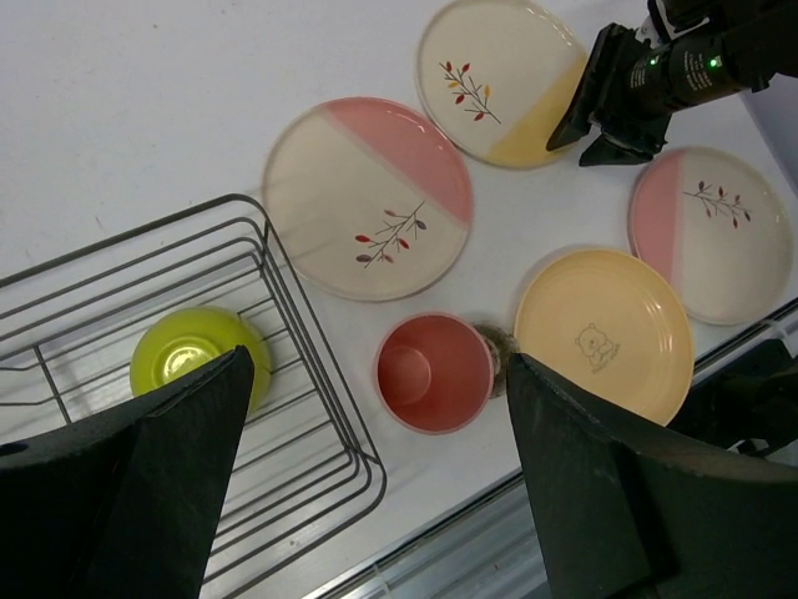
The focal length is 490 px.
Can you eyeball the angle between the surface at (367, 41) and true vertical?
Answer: 90 degrees
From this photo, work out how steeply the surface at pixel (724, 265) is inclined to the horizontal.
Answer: 1 degree
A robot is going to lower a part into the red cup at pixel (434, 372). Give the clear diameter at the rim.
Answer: 78 mm
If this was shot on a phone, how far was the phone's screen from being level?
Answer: 14 degrees
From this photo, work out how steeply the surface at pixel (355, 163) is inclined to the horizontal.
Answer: 0 degrees
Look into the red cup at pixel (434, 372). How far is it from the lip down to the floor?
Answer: 117 mm
